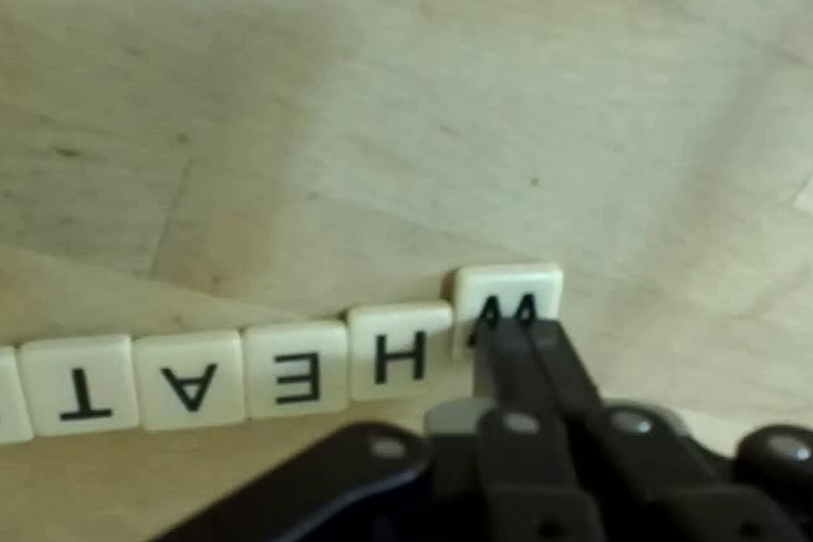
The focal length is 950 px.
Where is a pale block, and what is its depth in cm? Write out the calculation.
Position in the image: (73, 368)
Edge pixels: (25, 391), (133, 379)
Span in pixels = sqrt((133 - 25)^2 + (391 - 379)^2) = 109 px
Actual span: about 1.8 cm
Depth = focal length * actual span / span in pixels = 950 * 1.8 / 109 = 15.7 cm
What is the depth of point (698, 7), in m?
0.147
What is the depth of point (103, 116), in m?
0.142
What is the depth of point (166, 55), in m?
0.139
